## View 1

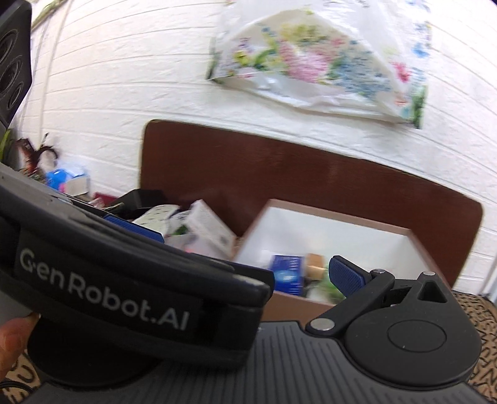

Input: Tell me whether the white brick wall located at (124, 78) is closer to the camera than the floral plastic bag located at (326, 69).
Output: No.
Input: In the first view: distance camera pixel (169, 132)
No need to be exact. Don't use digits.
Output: Forty-nine centimetres.
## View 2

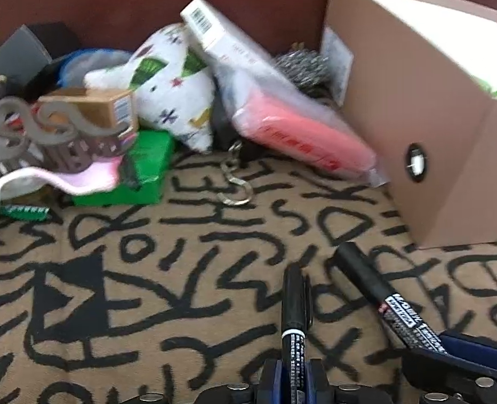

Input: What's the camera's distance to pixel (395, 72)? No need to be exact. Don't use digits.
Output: Twenty-six centimetres.
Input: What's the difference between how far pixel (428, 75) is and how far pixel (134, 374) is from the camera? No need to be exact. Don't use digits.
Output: Five centimetres.
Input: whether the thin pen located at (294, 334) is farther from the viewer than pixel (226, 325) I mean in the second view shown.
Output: No.
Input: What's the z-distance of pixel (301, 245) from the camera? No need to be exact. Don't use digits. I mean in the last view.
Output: Twenty-three centimetres.
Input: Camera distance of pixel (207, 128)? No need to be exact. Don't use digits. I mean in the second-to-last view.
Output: Forty-seven centimetres.
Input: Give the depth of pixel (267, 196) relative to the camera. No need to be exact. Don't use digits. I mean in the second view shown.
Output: Twenty-seven centimetres.
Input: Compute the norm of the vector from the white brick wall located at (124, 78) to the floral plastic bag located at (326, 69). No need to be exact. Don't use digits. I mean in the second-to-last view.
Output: Fifty-one centimetres.
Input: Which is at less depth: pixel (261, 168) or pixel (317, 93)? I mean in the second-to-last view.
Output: Pixel (317, 93).
